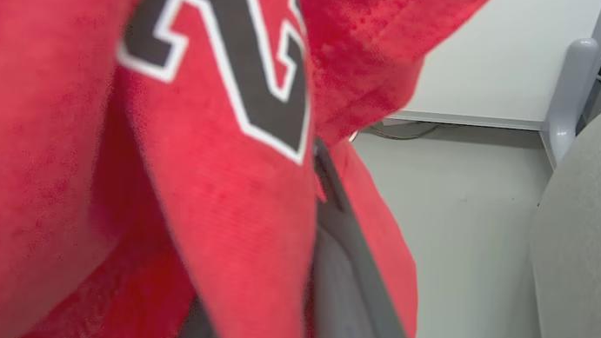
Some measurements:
The real-world distance between point x=432, y=276 and point x=501, y=256 is approximately 11.1 centimeters.
Point x=567, y=87 and point x=539, y=250 differ in depth, and the closer of them is point x=539, y=250.
Of point x=477, y=197 and point x=587, y=131, the more distant from the viewpoint is point x=477, y=197.
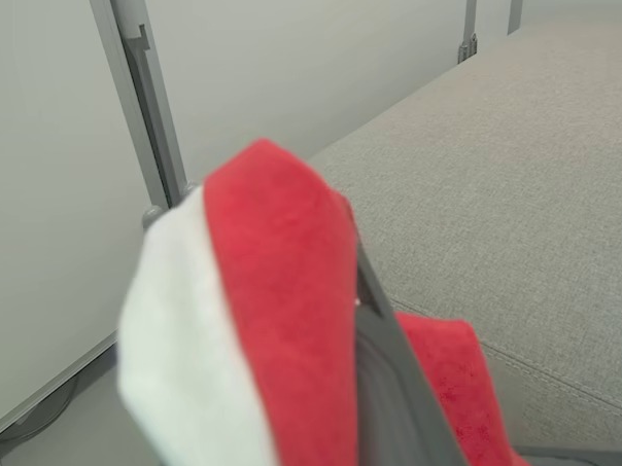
The real-world distance between point x=93, y=224 and point x=83, y=227 is approximately 1.4 centimeters.
Point x=60, y=359 and point x=406, y=133 differ in depth, and the closer of them is point x=406, y=133.
Of point x=93, y=224 and point x=527, y=352, the more distant from the viewpoint is point x=93, y=224.
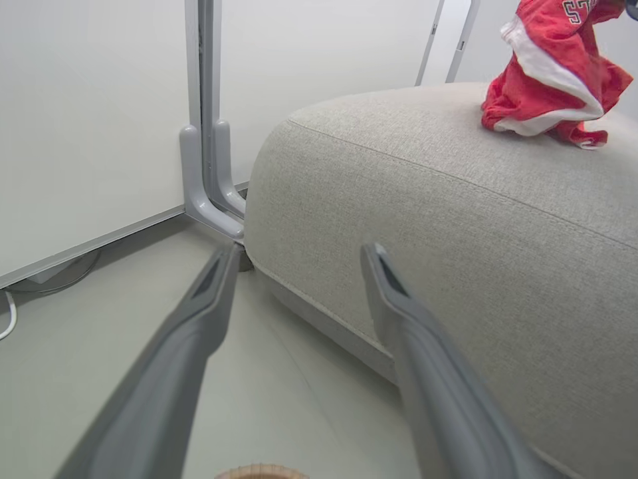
The real-world distance between point x=391, y=283 and point x=396, y=72 is approximately 131.3 centimeters.
Point x=391, y=283 and point x=8, y=50 differ in depth, and the closer of them is point x=391, y=283.
Of point x=309, y=340 and point x=562, y=391, the more distant from the viewpoint is point x=309, y=340.
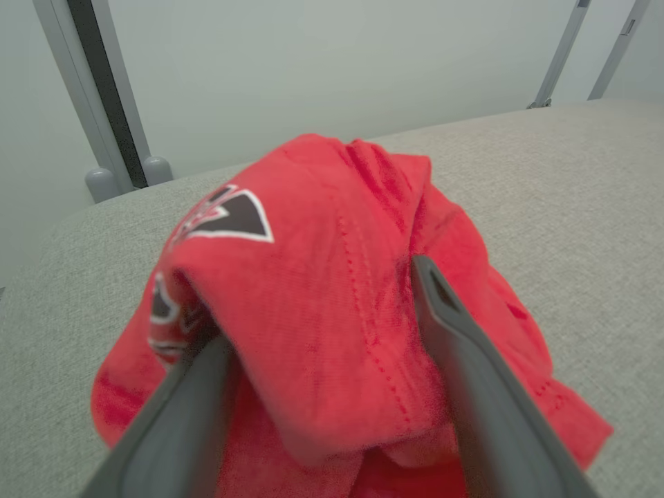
The real-world distance between point x=338, y=35 and point x=647, y=261 is approximately 54.8 centimeters.
Point x=595, y=142 and point x=227, y=125 differ in depth, and the closer of them is point x=595, y=142.
Of point x=104, y=82 and point x=647, y=261, the more distant from the viewpoint is point x=104, y=82.
